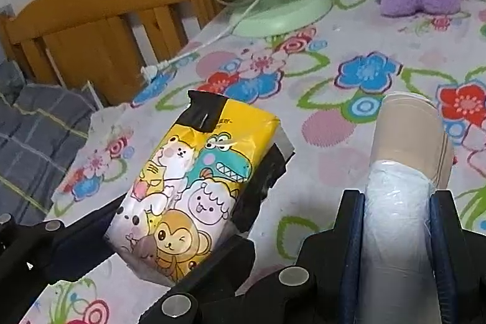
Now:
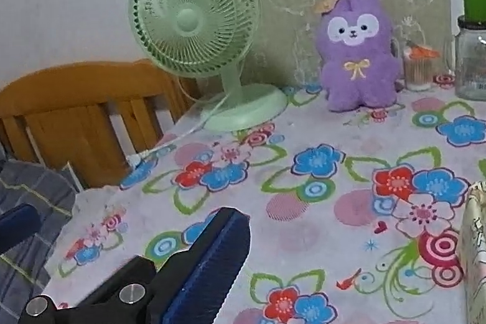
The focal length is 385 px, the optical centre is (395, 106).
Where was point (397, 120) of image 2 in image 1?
[462, 29]
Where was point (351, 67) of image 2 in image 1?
out of view
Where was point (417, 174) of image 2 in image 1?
out of view
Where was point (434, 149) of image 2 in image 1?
out of view
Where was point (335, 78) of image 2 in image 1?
out of view
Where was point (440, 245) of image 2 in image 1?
out of view
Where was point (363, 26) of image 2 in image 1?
out of view
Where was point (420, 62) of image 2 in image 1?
out of view
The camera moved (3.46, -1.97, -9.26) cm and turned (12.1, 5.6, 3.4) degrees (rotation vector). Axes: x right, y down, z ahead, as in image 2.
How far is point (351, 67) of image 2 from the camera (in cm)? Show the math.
Match in image 1: out of view, so can't triangulate
Depth by eye ≈ 64.2 cm
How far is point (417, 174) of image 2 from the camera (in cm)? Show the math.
Match in image 1: out of view, so can't triangulate
Depth by eye ≈ 48.4 cm
